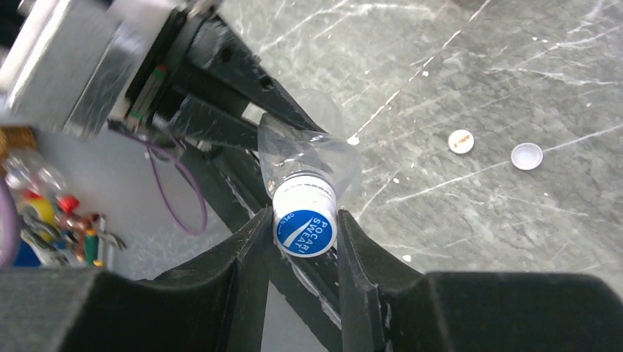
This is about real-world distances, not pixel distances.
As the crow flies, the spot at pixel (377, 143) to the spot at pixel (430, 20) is 16.7 cm.
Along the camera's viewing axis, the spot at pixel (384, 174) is 43.5 cm out.
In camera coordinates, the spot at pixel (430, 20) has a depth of 39.8 cm.
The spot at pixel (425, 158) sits 41.3 cm from the camera.
